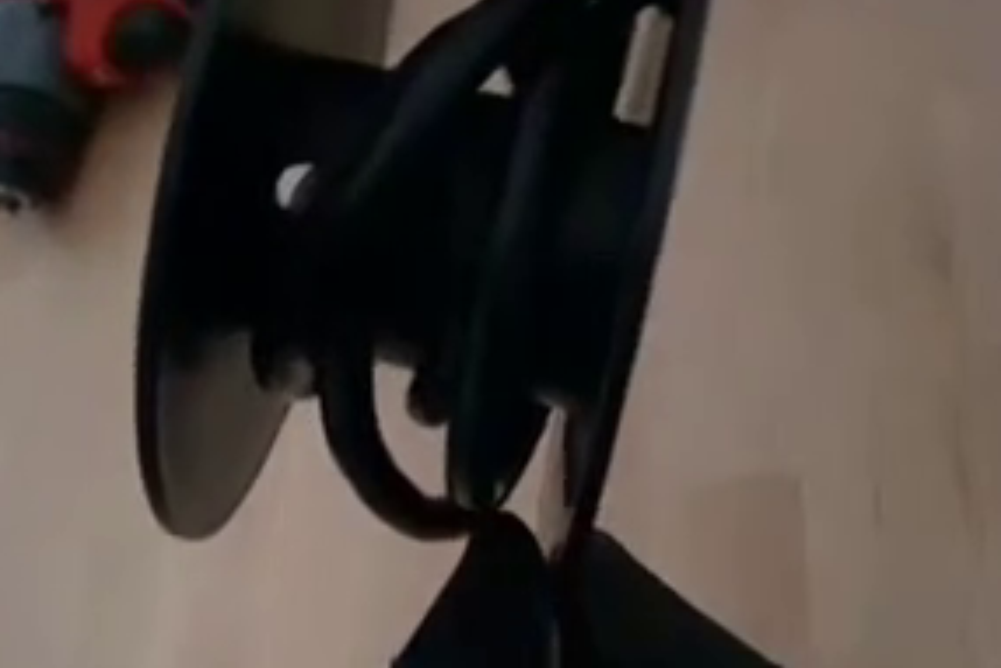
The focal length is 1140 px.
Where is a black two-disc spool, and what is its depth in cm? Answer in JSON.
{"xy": [407, 208], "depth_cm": 11.1}
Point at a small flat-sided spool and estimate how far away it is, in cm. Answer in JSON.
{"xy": [197, 340], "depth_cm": 10.7}
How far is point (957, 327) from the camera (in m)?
0.300
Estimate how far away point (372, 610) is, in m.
0.345
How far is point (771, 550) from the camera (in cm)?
29.9
